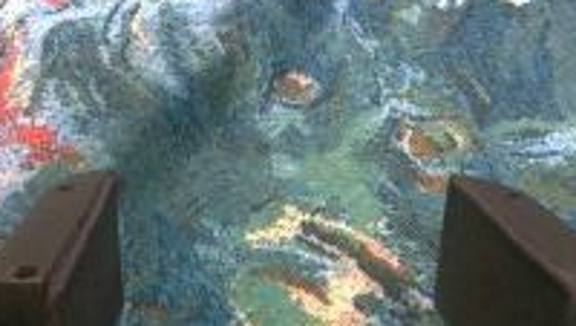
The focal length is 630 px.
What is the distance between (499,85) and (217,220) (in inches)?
2.82

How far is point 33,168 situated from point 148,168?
0.071ft

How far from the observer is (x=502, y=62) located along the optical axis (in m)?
0.148

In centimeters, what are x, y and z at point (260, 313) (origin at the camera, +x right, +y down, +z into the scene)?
(-0.5, 2.6, 10.6)

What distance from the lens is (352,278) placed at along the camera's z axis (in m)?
0.112

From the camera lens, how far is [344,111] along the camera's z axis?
0.133m

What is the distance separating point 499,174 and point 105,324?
84mm

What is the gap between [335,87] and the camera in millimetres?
137

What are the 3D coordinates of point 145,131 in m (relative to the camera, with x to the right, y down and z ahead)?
(-0.029, -0.006, 0.123)

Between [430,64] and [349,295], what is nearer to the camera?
[349,295]

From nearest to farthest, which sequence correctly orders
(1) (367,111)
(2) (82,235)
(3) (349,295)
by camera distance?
(2) (82,235) < (3) (349,295) < (1) (367,111)

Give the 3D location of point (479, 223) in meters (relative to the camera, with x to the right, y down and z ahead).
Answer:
(0.025, 0.008, 0.087)

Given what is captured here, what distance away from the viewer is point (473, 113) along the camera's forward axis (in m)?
0.138

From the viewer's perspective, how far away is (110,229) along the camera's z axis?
8.5 cm

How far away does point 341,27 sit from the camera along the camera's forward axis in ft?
0.480

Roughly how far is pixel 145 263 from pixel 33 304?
0.046 metres

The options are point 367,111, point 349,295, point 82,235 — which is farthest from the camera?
point 367,111

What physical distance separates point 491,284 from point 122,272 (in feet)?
0.194

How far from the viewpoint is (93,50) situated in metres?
0.132

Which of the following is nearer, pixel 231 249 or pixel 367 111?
pixel 231 249

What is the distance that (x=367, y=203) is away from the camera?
0.122 meters

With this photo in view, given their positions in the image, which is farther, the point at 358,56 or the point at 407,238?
the point at 358,56

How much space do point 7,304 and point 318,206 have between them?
0.222ft
